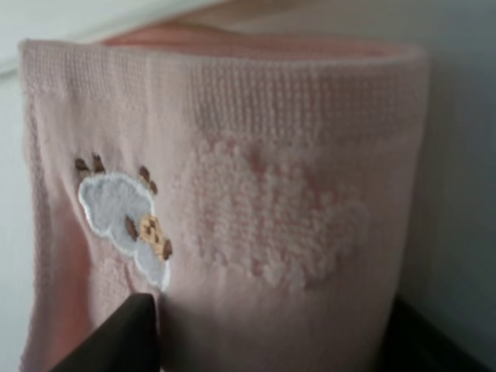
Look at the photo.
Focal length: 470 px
Prompt: Needed: the hand-frame displacement taking the fingertips to the pink towel at column 256, row 209. (Unit: cm)
Response: Should be 0.2 centimetres left, 3.5 centimetres up and 1.7 centimetres back.

